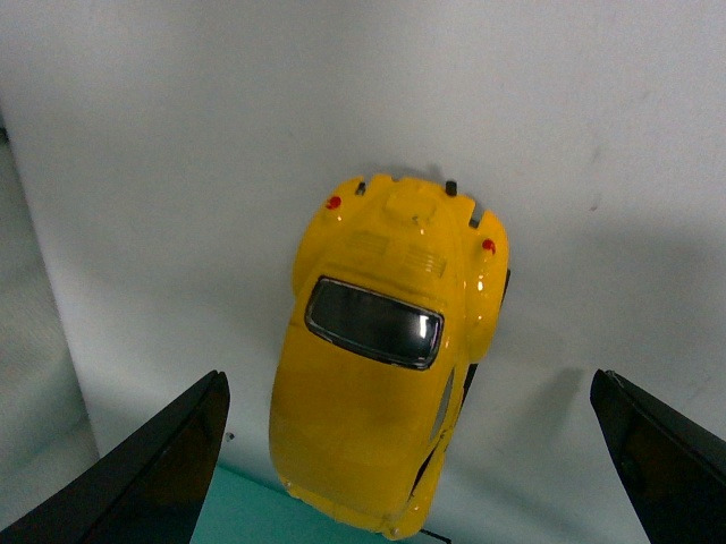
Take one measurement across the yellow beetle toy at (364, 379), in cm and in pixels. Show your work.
True size ≈ 7.4 cm
Edge pixels: (319, 509), (433, 183)
Size in the image = √((433 - 319)² + (509 - 183)²) = 345 px
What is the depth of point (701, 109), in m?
0.077
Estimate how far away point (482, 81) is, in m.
0.086
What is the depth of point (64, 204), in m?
0.140
